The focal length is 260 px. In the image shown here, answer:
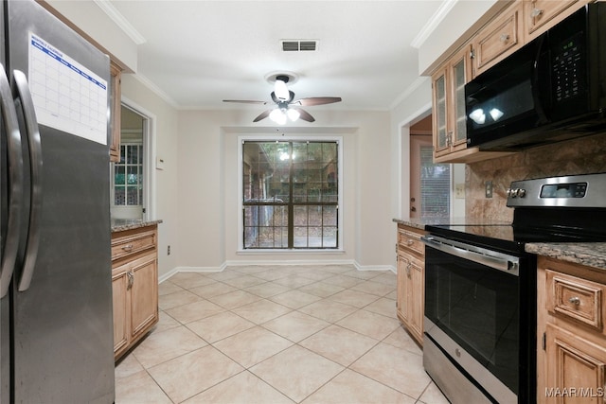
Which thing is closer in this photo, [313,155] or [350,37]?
[350,37]

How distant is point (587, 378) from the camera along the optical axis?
2.58 feet

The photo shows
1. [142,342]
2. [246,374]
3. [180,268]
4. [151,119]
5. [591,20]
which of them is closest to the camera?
[591,20]

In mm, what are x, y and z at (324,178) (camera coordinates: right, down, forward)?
(378, -420, 4586)

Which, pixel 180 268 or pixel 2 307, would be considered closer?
pixel 2 307

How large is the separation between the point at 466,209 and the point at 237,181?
3.36 metres

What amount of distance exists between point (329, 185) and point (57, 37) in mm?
3878

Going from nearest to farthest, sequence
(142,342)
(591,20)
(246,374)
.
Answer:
(591,20) < (246,374) < (142,342)

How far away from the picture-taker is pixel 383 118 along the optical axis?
412cm

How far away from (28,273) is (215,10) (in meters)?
2.05

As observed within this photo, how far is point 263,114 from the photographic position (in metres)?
3.25

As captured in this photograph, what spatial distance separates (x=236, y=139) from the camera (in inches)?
173

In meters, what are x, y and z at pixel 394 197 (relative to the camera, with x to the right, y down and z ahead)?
(1.41, -0.07, 4.00)

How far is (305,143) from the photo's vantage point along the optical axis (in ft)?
14.9

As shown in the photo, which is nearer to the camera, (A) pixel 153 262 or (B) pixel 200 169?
(A) pixel 153 262

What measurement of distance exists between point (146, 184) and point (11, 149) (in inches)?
109

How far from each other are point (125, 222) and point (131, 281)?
436mm

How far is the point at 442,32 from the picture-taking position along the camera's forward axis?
2033 millimetres

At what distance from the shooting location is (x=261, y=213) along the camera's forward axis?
4.59 metres

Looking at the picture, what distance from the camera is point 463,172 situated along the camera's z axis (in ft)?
8.25

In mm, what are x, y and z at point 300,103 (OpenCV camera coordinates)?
(-27, -1112, 2922)

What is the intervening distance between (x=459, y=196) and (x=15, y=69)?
303cm

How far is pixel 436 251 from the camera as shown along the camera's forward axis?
1556 millimetres
